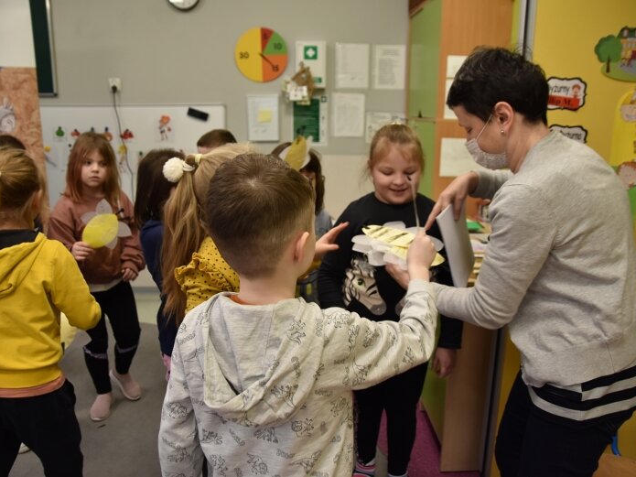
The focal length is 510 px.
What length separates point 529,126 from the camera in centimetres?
120

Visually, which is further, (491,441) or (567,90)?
(491,441)

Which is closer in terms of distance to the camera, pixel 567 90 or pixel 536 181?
pixel 536 181

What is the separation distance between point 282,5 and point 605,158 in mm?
2619

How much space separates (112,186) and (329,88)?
195 centimetres

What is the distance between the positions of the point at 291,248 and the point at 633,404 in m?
0.92

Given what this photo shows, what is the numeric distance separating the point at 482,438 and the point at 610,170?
1314 mm

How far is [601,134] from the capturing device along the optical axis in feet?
5.62

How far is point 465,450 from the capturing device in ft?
6.89

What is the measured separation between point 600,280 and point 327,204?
282 cm

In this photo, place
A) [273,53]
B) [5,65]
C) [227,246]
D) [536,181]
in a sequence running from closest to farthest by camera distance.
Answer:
[227,246]
[536,181]
[5,65]
[273,53]

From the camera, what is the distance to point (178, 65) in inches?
145

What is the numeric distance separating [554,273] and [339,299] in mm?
696

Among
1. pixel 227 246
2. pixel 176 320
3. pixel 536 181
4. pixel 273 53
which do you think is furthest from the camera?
pixel 273 53

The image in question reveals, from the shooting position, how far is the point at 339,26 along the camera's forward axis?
362 centimetres

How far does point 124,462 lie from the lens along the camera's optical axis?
2.17 meters

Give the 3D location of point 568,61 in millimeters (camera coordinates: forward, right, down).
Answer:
(1650, 808, -569)

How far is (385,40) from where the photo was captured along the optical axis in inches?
144

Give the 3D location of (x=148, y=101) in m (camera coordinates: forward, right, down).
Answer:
(3.74, -1.25, -1.01)

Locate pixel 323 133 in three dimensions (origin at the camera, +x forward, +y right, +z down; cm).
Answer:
(378, 4, -78)

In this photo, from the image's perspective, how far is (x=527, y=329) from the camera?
1.23 meters

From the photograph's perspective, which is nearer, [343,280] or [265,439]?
[265,439]

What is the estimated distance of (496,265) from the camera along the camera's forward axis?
118 cm
